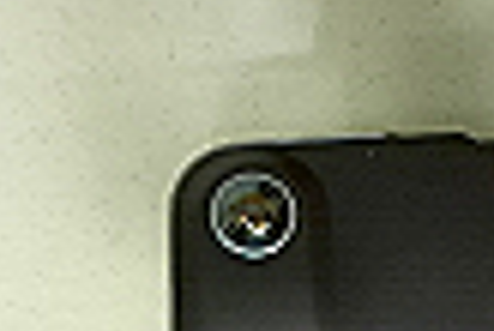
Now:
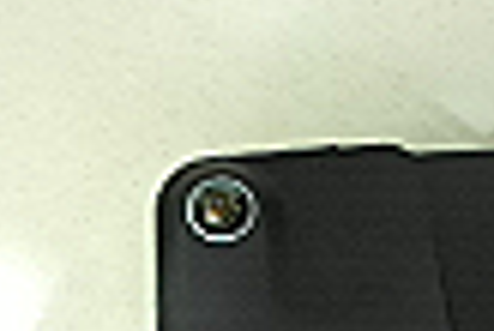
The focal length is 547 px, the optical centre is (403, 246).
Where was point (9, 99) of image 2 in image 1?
out of view
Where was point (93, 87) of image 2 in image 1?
out of view
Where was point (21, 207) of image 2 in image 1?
out of view
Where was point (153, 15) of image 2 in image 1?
[17, 62]
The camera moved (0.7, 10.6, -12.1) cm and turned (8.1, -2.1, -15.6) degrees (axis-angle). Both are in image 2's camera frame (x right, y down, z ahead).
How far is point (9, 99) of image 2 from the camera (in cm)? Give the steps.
Same point in image 1: out of view, so can't triangulate
Estimated depth ≈ 70.8 cm
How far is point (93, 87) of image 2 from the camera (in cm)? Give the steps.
Same point in image 1: out of view, so can't triangulate
Estimated depth ≈ 73.0 cm
